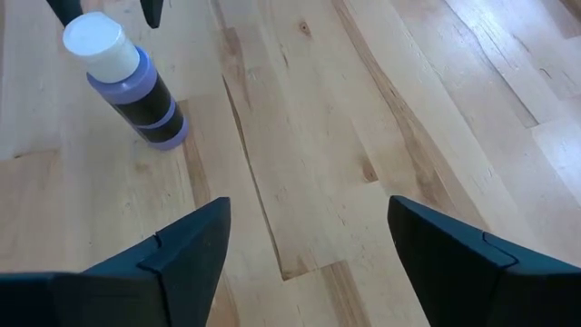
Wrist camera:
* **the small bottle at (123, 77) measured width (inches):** 1.3
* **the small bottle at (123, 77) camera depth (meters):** 0.152
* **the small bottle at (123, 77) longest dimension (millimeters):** 99
